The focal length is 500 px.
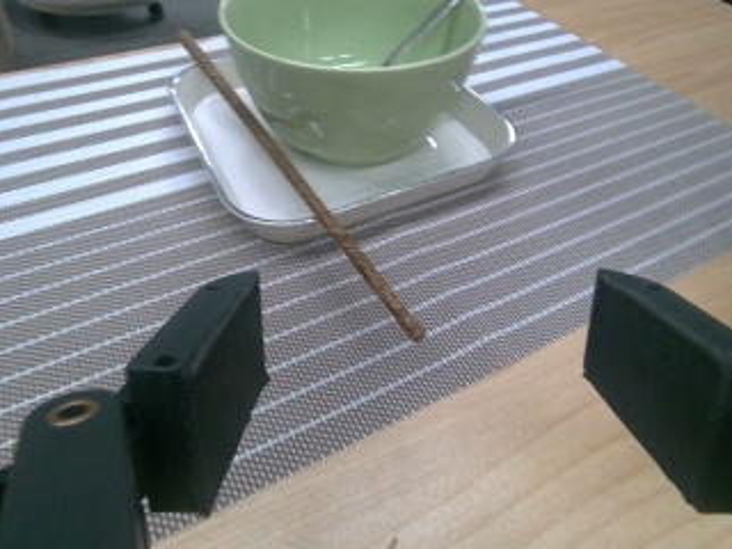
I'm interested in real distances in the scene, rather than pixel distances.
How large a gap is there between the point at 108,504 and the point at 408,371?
0.139 meters

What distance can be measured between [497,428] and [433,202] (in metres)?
0.116

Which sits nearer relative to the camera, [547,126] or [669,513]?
[669,513]

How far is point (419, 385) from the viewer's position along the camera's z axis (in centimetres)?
17.9

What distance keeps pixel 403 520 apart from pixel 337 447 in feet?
0.100

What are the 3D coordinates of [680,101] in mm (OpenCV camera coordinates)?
(203, -111, 315)

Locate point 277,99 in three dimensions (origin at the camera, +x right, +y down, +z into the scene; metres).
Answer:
(-0.038, -0.075, 0.214)

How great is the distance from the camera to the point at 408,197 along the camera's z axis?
22.8 cm

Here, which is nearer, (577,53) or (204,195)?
(204,195)

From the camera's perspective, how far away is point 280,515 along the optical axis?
15.0 centimetres

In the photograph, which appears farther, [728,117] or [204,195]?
[728,117]

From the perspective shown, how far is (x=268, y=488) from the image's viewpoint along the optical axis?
6.09 inches

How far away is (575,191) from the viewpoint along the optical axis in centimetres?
25.3

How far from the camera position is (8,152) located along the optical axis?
25.9 cm

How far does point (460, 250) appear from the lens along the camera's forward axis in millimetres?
222

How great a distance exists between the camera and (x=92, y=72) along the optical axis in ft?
1.031

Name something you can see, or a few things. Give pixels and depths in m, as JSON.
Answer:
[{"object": "white square tray", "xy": [234, 172], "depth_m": 0.248}, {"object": "brown chopstick", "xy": [305, 193], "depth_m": 0.208}]

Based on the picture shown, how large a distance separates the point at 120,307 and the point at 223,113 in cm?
13.5
